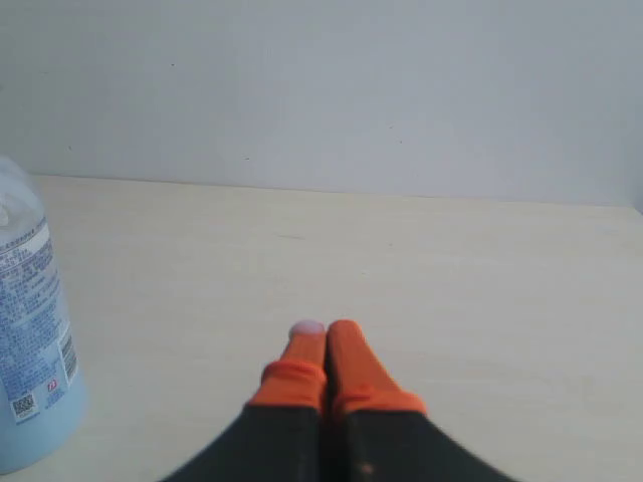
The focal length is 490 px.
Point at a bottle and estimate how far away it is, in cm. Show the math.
Position in the image: (30, 352)
Edge pixels: (41, 201), (41, 457)
Apparent size = 457 - 201 = 256 px
Physical size ≈ 16.0 cm
Distance = focal length * physical size / apparent size = 490 * 16.0 / 256 = 30.6 cm
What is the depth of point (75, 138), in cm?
67.1
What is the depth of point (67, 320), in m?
0.319
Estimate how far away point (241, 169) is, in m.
0.682
